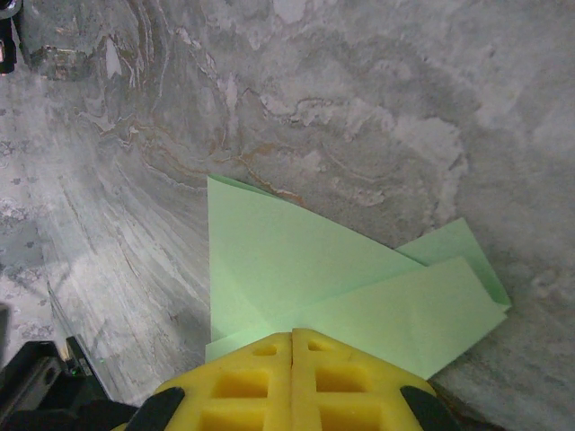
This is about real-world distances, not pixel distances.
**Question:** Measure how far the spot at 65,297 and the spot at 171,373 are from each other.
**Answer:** about 39 cm

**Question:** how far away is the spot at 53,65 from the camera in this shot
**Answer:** about 27 cm

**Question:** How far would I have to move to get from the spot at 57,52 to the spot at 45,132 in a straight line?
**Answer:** about 14 cm

